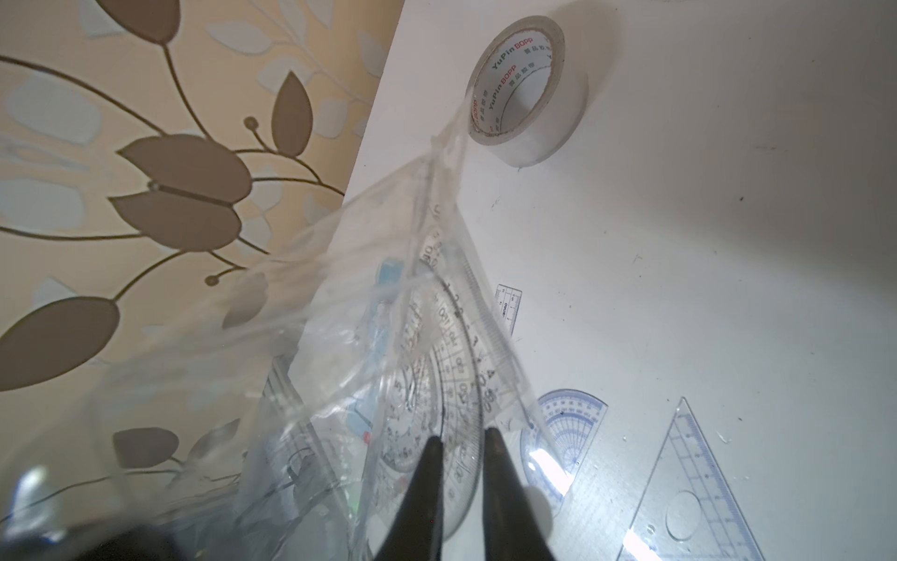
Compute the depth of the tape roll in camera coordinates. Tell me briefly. Somewhere near 295 millimetres.
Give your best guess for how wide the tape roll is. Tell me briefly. 101 millimetres, roughly.
